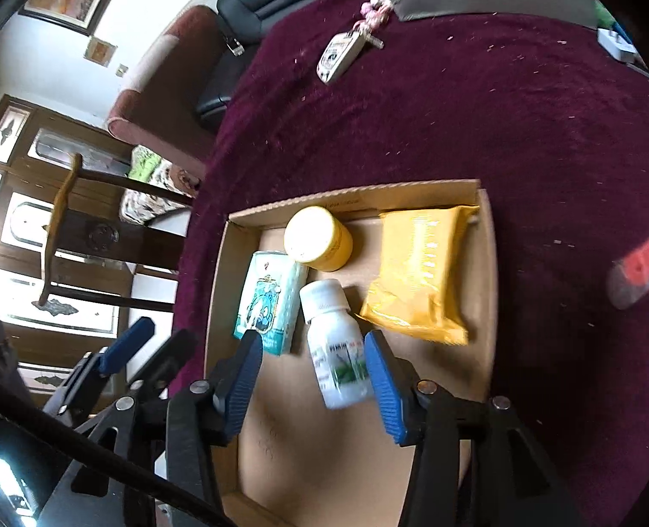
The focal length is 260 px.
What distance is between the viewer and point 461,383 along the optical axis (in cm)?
12.7

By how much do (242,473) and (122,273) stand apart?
2.780 m

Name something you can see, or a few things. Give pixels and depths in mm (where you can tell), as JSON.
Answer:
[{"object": "worktop", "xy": [453, 119], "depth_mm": 162}, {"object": "cardboard box", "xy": [487, 264]}, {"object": "white bottle", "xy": [336, 345], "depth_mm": 141}]

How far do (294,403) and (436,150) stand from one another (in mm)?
216

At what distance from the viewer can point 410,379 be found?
8.6 cm

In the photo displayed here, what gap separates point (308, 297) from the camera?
160mm

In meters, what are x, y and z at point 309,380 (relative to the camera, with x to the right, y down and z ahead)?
(-0.011, 0.084, 0.176)

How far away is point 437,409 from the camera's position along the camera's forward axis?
6.8 centimetres

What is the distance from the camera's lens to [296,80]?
0.268m

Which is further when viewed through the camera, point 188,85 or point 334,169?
point 188,85

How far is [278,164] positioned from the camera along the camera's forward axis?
0.248 metres

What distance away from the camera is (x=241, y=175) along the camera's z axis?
27.5 cm

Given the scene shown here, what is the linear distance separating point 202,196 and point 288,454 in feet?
1.013

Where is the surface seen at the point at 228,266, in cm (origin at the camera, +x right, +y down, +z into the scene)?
(-8.4, 0.2, 22.0)

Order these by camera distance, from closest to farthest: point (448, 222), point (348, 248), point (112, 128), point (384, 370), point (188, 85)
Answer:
1. point (384, 370)
2. point (448, 222)
3. point (348, 248)
4. point (112, 128)
5. point (188, 85)

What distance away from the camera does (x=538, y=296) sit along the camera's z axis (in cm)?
11.5

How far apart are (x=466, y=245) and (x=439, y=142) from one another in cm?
8.1

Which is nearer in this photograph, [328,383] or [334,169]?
[328,383]
